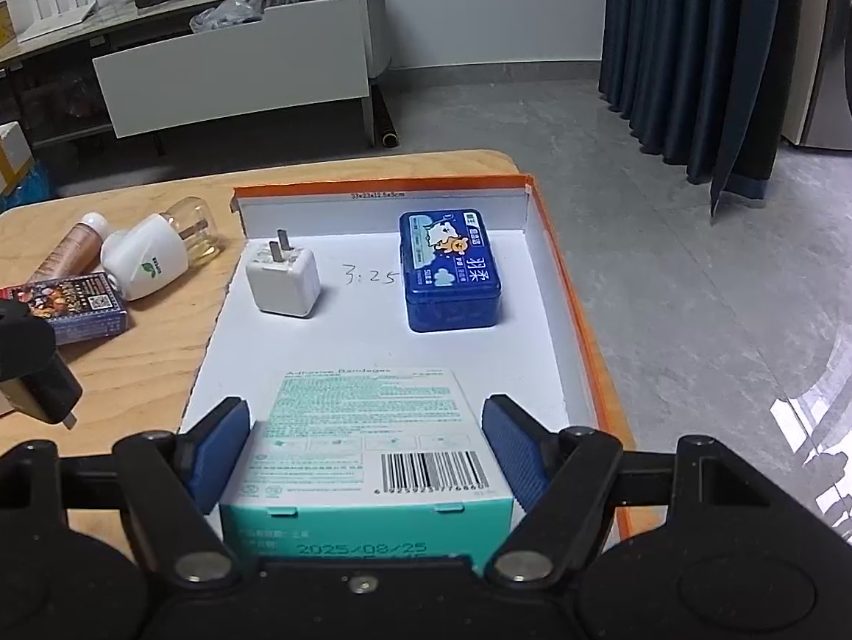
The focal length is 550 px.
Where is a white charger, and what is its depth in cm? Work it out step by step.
Position in the image: (283, 284)
Edge pixels: (253, 255), (315, 303)
Span in the image = sqrt((315 - 253)^2 + (303 - 255)^2) = 78 px
Real span: about 5.2 cm
Depth = focal length * real span / span in the image = 550 * 5.2 / 78 = 36.7 cm
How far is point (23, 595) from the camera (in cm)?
4.4
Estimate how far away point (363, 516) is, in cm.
9.7
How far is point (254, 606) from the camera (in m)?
0.050
